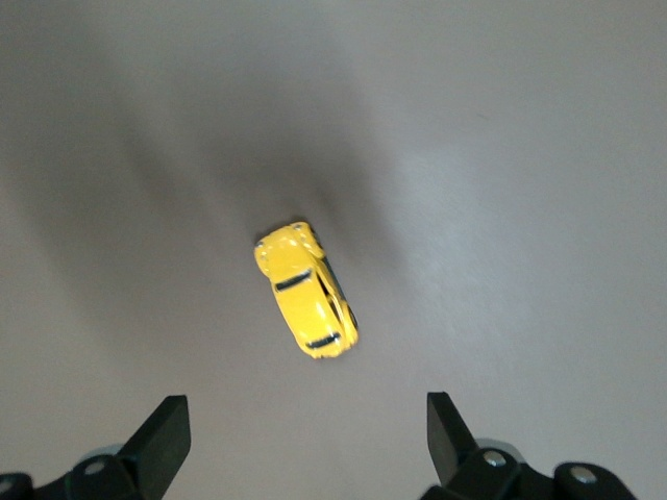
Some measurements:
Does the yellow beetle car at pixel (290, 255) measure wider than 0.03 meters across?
Yes
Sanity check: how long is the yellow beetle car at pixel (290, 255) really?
99 millimeters
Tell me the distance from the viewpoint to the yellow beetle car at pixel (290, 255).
282 millimeters
